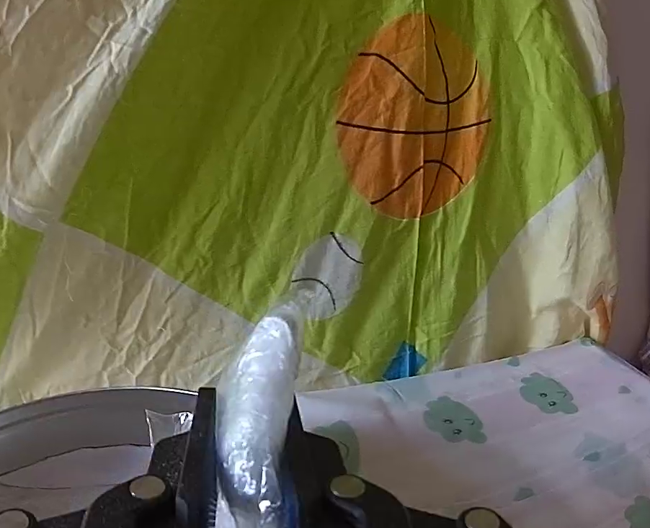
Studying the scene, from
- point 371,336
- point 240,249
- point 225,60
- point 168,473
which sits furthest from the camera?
point 371,336

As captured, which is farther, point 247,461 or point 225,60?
point 225,60

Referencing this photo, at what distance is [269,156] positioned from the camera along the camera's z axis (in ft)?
1.092

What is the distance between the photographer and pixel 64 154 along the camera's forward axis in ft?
0.912

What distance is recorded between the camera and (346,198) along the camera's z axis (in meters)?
0.346

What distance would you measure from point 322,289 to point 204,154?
14.3cm

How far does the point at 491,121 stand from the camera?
34.6 cm

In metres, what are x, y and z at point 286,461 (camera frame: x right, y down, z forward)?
(-0.008, 0.045, 0.093)

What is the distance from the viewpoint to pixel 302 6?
0.305m

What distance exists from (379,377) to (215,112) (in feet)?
0.870

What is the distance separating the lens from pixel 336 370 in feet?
1.254

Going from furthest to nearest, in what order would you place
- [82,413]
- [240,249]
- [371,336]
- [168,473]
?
[371,336], [240,249], [82,413], [168,473]

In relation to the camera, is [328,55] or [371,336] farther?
[371,336]

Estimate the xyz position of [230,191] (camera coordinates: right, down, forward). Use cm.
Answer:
(-7.2, -5.6, 33.4)

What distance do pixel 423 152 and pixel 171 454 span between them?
1.015 ft

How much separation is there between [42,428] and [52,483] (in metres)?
0.041

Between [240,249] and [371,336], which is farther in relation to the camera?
[371,336]

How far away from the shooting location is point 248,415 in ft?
0.327

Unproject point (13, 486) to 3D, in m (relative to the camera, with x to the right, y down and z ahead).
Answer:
(-0.213, 0.159, 0.225)

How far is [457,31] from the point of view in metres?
0.324

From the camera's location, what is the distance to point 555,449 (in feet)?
0.867

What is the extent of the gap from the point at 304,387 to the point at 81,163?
26.3 cm

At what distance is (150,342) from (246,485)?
0.293 meters
